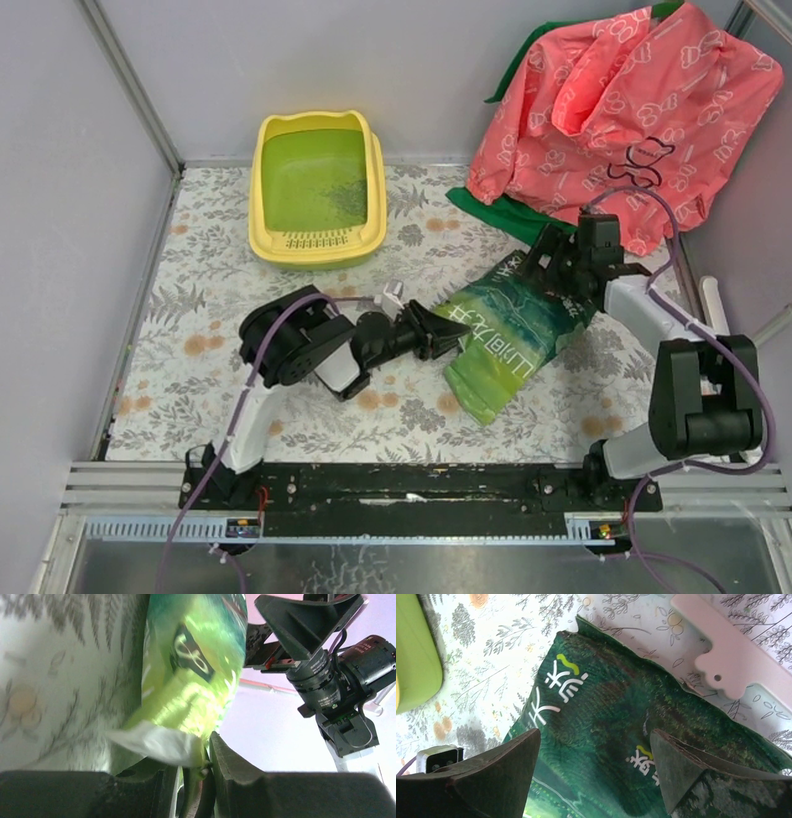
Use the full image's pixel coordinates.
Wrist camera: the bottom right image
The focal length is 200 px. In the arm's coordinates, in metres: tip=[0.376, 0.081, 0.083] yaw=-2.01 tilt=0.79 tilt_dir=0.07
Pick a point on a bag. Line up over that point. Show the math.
Bag: at (606, 711)
Going straight down, the gripper lands at: (605, 726)
Offset right in the image ~ -0.001 m
Offset up in the image ~ 0.012 m
Image right, in the arm's axes = (cos(yaw), sin(yaw)) = (cos(-2.01), sin(-2.01)) = (-0.425, -0.905)
Image up, in the arm's axes = (-sin(yaw), cos(yaw)) = (0.905, -0.425)
Move = offset right * image right + offset up * image up = -0.001 * (-0.425, -0.905) + 0.012 * (0.905, -0.425) = (0.011, -0.004) m
Target = tip + move = (0.376, 0.081) + (0.011, -0.004) = (0.387, 0.077) m
Length of the move = sqrt(0.011**2 + (-0.004)**2) = 0.012 m
Lined up to begin with (within 0.02 m)? 0.012 < 0.02, so yes
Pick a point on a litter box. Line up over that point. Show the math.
Litter box: at (414, 655)
Going straight down, the gripper lands at: (605, 726)
Offset right in the image ~ -0.323 m
Offset up in the image ~ 0.067 m
Image right, in the arm's axes = (cos(yaw), sin(yaw)) = (cos(-2.01), sin(-2.01)) = (-0.425, -0.905)
Image up, in the arm's axes = (-sin(yaw), cos(yaw)) = (0.905, -0.425)
Move = offset right * image right + offset up * image up = -0.323 * (-0.425, -0.905) + 0.067 * (0.905, -0.425) = (0.198, 0.264) m
Target = tip + move = (0.376, 0.081) + (0.198, 0.264) = (0.574, 0.345) m
Length of the move = sqrt(0.198**2 + 0.264**2) = 0.330 m
Lined up to begin with (within 0.02 m)? 0.330 >= 0.02, so no
